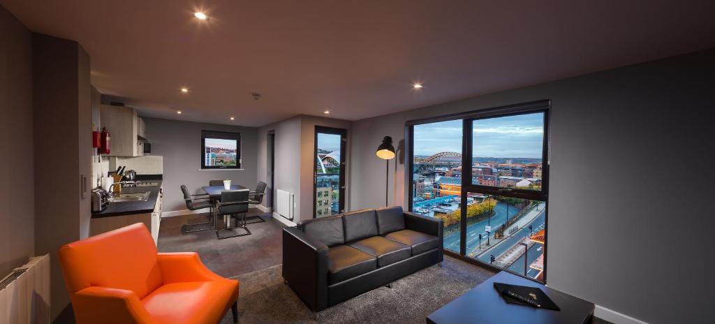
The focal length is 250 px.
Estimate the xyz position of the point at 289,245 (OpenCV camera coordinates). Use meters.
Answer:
(-0.75, 0.92, 2.77)

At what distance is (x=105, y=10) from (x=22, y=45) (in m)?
0.82

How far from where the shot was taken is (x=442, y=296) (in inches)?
107

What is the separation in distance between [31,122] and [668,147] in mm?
5087

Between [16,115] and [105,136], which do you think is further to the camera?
[105,136]

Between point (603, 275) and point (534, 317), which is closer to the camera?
point (534, 317)

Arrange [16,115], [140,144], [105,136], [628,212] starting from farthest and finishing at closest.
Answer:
[140,144] → [105,136] → [628,212] → [16,115]

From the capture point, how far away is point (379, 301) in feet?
8.52

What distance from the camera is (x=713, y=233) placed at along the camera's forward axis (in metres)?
1.95

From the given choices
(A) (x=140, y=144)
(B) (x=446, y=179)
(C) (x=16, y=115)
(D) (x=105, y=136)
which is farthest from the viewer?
(A) (x=140, y=144)

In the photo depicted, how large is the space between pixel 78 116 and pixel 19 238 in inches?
37.0

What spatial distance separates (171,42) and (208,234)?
3891 mm

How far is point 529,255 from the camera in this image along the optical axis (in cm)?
315

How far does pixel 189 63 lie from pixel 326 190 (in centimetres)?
366

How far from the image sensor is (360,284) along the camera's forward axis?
2.58 meters

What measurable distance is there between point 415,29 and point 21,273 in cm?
300

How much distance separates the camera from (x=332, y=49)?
6.77ft

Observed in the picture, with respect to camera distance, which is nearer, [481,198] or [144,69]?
[144,69]

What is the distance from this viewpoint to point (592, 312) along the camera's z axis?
1.94 m

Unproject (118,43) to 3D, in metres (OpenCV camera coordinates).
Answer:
(-1.93, -0.95, 2.02)

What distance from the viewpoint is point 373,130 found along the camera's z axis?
5262 mm

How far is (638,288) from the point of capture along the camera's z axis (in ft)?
7.45

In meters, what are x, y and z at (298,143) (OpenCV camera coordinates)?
(-1.20, -0.38, 5.10)
